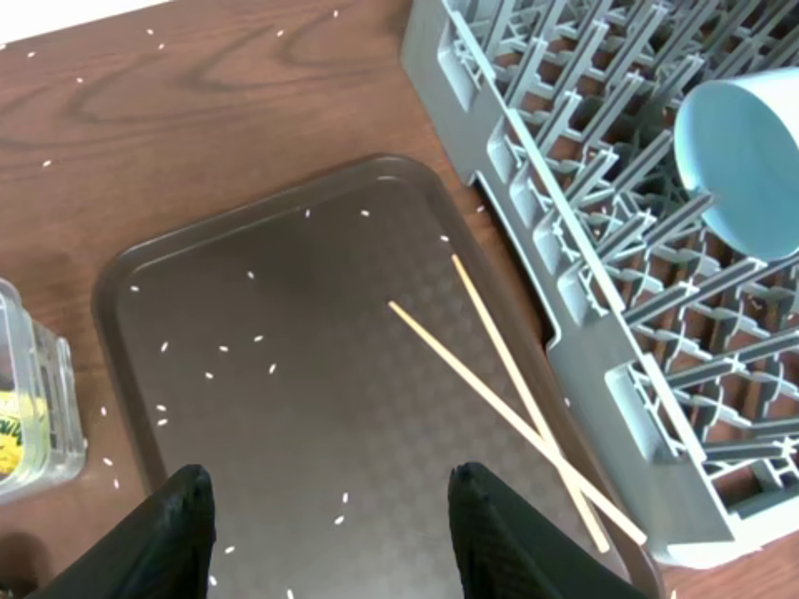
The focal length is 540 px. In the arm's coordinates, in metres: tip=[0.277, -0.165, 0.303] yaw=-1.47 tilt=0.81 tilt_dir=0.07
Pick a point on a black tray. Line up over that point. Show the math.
Black tray: at (355, 423)
Where the gripper would land: (313, 498)
Gap right in the picture ≈ 0.031 m
Gap up in the picture ≈ 0.053 m
Picture right, in the arm's axes = (cos(yaw), sin(yaw)) = (cos(-1.47), sin(-1.47)) = (0.101, -0.995)
Picture up, in the arm's axes = (-sin(yaw), cos(yaw)) = (0.995, 0.101)
Move = gap right × picture right + gap up × picture up = 0.031 × (0.101, -0.995) + 0.053 × (0.995, 0.101) = (0.056, -0.025) m
Goal = tip + move = (0.277, -0.165) + (0.056, -0.025) = (0.333, -0.190) m
Length of the move = √(0.056² + (-0.025)²) = 0.061 m
Lined up to begin with (within 0.02 m)? 0.061 ≥ 0.02, so no
